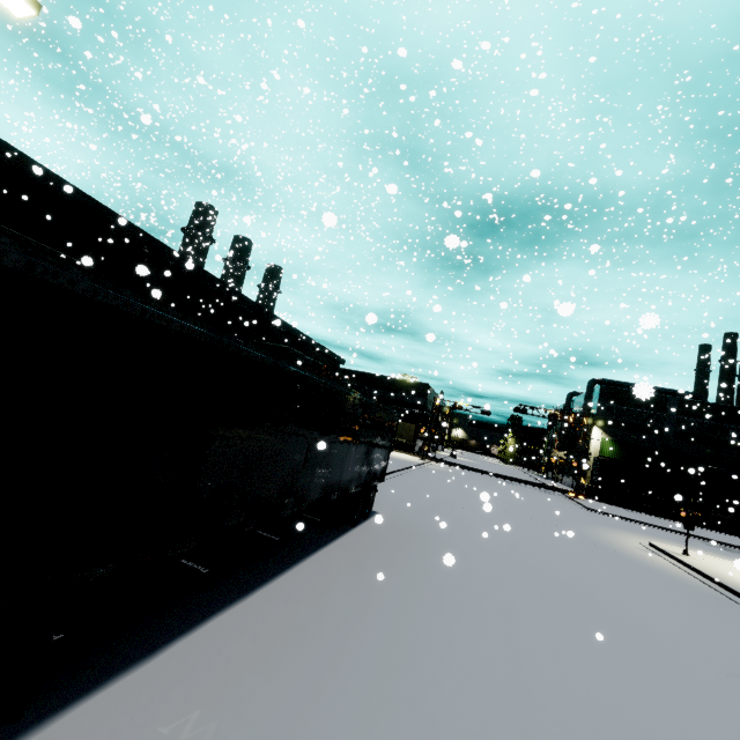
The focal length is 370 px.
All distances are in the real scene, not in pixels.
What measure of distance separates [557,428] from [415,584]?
7791cm

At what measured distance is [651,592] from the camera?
11914 mm

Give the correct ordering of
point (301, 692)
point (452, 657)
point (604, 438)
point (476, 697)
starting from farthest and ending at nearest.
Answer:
1. point (604, 438)
2. point (452, 657)
3. point (476, 697)
4. point (301, 692)

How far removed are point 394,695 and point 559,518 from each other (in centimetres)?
2297

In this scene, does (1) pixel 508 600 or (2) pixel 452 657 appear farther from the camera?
(1) pixel 508 600

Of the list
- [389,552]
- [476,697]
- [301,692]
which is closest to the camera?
[301,692]

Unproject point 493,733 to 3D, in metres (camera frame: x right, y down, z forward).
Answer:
(1.48, 4.38, 4.46)

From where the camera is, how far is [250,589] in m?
6.55

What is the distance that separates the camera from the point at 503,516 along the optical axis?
19.9 m

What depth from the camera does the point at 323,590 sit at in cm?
710

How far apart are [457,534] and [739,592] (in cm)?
1038

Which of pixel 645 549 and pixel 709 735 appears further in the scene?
pixel 645 549

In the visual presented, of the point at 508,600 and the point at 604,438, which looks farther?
the point at 604,438

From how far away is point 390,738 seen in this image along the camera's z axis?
4.07 metres

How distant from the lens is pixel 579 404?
201 ft

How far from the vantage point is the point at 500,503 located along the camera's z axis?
24.5 meters

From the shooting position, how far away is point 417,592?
7.96 metres

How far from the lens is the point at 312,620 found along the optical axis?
6023 mm

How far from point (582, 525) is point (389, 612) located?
21254 millimetres

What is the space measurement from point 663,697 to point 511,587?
3630 mm

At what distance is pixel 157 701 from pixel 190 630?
123 cm

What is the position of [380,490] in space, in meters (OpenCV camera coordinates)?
(0.57, 6.29, 19.25)

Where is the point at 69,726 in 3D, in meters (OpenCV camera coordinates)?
(-2.76, 3.28, 3.40)
